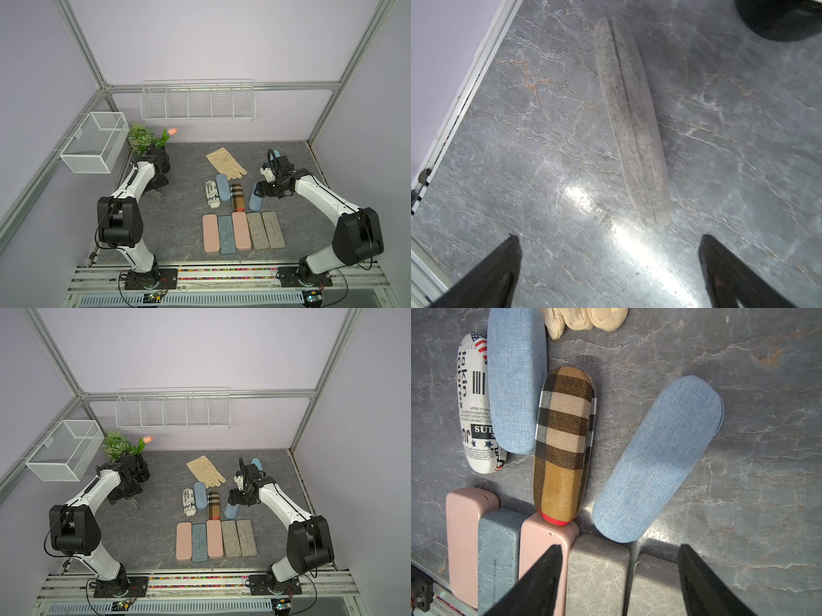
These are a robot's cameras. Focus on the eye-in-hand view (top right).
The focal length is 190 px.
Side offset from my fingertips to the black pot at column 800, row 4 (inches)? 5 in to the right
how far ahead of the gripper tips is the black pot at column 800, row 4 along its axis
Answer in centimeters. 8 cm
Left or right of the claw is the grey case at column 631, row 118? Right
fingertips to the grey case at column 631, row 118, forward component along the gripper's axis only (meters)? 0.06 m
